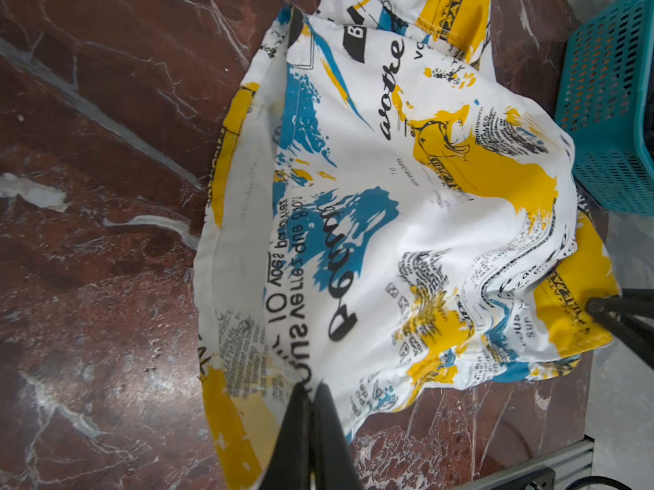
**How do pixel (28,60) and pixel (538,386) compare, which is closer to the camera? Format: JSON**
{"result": "pixel (28,60)"}

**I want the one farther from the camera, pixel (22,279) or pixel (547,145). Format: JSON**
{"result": "pixel (547,145)"}

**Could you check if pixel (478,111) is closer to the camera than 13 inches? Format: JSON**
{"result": true}

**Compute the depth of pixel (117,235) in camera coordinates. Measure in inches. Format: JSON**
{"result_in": 6.4}

